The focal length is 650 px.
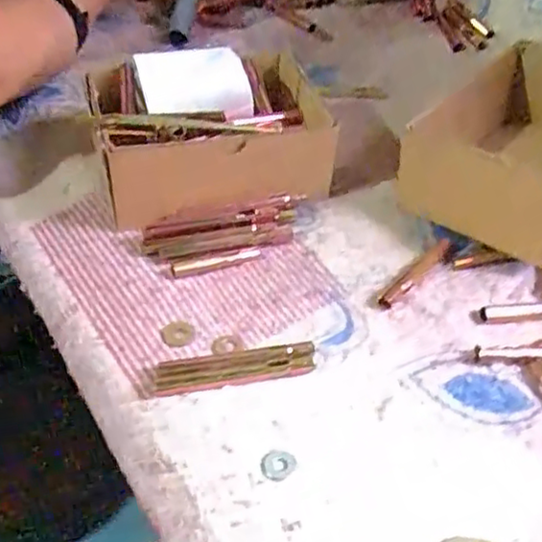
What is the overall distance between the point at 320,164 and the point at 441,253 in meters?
0.119

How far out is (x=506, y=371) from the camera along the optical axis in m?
0.435

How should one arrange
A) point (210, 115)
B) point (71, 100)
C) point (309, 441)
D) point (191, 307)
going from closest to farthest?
1. point (309, 441)
2. point (191, 307)
3. point (210, 115)
4. point (71, 100)

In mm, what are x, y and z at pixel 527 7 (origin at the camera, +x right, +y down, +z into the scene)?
(295, -302, 781)

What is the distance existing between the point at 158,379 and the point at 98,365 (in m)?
0.049

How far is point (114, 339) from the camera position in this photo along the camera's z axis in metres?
0.442

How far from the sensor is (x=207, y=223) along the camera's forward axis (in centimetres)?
49.9

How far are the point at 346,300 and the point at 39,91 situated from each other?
0.352 metres

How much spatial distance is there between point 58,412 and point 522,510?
539 mm

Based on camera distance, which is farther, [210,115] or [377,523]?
[210,115]

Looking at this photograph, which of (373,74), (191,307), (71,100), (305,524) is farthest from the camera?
(373,74)

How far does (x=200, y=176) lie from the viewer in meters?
0.502

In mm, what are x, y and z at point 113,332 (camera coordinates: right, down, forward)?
(-108, 43, 447)

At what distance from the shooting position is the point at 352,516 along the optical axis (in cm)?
35.8

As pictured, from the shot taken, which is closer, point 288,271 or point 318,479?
point 318,479

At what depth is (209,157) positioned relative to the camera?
48.9cm

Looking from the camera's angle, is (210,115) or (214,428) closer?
(214,428)

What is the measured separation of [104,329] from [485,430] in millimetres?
260

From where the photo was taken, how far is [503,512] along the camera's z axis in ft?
1.201

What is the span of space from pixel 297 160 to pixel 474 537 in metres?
0.299

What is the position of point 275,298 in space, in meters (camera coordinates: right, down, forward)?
(0.003, 0.021, 0.477)

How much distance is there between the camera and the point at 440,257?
504 mm

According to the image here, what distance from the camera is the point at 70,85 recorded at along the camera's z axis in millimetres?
611
